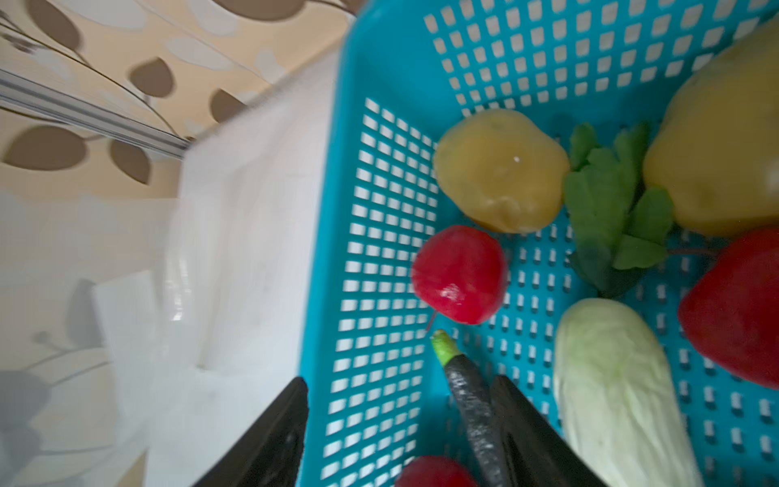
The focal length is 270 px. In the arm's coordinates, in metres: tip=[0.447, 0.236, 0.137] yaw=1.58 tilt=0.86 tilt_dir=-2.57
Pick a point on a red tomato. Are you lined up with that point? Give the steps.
Red tomato: at (458, 269)
Where the gripper would land if it went straight down: (486, 346)
Gap right in the picture ~ 0.001 m
Gap up in the picture ~ 0.047 m
Picture right, in the arm's axes = (cos(yaw), sin(yaw)) = (cos(1.58), sin(1.58)) = (-0.009, 1.000)
Picture up, in the arm's axes = (-sin(yaw), cos(yaw)) = (-1.000, -0.009)
Move = gap right * picture right + gap up * picture up = 0.001 * (-0.009, 1.000) + 0.047 * (-1.000, -0.009) = (-0.047, 0.001) m
New position = tip + move = (0.447, 0.236) + (-0.047, 0.001) = (0.400, 0.237) m
Distance to move = sqrt((-0.047)**2 + 0.001**2) = 0.047 m
Lined up (within 0.02 m)? 0.047 >= 0.02, so no
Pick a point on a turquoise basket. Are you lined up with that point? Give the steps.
Turquoise basket: at (569, 61)
Where the gripper would land if it went straight down: (486, 346)
Gap right in the picture ~ 0.071 m
Gap up in the picture ~ 0.156 m
Picture right, in the arm's axes = (cos(yaw), sin(yaw)) = (cos(1.58), sin(1.58)) = (-0.009, 1.000)
Picture up, in the arm's axes = (-sin(yaw), cos(yaw)) = (-1.000, -0.009)
Move = gap right * picture right + gap up * picture up = 0.071 * (-0.009, 1.000) + 0.156 * (-1.000, -0.009) = (-0.157, 0.070) m
New position = tip + move = (0.447, 0.236) + (-0.157, 0.070) = (0.290, 0.306) m
Distance to move = sqrt((-0.157)**2 + 0.070**2) = 0.172 m
Lined up (within 0.02 m)? 0.172 >= 0.02, so no
